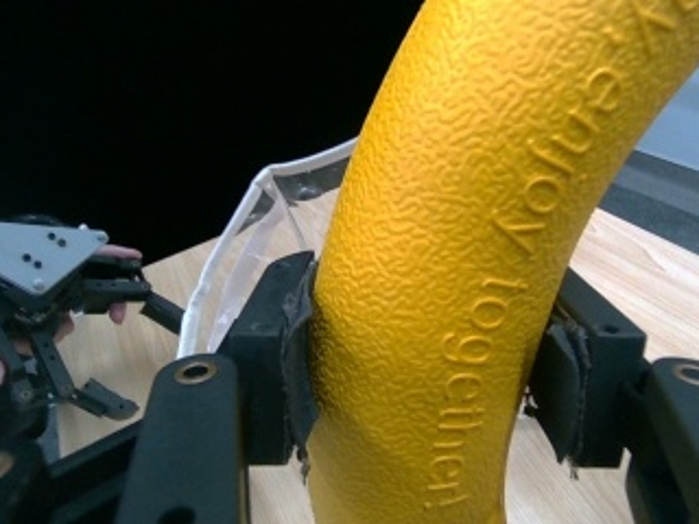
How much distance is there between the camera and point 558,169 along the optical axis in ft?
0.20

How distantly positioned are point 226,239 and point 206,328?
2.45 inches

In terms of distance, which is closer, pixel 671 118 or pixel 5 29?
pixel 5 29

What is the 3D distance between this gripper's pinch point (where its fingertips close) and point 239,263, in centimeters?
26.0

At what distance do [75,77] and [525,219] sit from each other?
1203mm

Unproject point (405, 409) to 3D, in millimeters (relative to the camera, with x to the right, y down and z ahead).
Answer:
(9, 23, 74)

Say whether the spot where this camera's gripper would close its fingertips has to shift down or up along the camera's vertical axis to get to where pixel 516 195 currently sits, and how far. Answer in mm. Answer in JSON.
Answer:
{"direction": "up", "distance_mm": 18}

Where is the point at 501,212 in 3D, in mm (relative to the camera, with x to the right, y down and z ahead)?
(21, -7, 64)

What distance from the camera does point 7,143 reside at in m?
1.04

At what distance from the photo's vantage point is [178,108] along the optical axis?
1.16 meters

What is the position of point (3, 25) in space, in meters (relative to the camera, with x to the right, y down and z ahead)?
(-0.655, -0.450, 0.929)

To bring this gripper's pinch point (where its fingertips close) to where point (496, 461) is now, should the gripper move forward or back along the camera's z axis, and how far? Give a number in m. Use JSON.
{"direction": "back", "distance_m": 0.030}

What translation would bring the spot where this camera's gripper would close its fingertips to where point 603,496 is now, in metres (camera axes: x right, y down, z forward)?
(0.152, 0.146, 0.189)

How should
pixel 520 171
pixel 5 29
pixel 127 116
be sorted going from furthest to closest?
pixel 127 116 > pixel 5 29 > pixel 520 171

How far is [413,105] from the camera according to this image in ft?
0.22

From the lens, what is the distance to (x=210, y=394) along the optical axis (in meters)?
0.07

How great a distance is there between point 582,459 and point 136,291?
36.8 cm

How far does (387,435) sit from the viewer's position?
0.252 feet

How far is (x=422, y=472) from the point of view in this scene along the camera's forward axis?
0.254 feet

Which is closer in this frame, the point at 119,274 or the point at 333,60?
the point at 119,274

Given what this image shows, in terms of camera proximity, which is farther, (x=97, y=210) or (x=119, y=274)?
(x=97, y=210)

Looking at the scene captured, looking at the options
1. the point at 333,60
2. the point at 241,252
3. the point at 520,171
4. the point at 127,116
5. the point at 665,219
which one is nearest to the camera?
the point at 520,171

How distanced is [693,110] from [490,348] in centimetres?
181.9

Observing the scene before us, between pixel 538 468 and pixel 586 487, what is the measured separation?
0.03 m

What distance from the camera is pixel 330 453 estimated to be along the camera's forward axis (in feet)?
0.28

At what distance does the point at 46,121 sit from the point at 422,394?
1224 mm

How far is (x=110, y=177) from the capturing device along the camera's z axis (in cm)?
117.7
